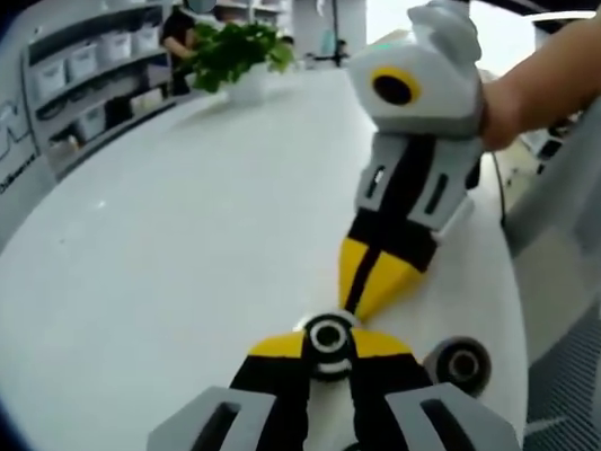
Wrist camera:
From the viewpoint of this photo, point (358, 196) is 6.3 inches away.
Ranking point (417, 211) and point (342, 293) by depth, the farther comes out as point (342, 293).
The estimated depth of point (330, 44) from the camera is 59.8 inches.
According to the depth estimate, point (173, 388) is 4.6 inches from the camera.
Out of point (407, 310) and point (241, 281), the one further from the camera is point (241, 281).
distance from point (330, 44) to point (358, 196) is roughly 78.1 inches
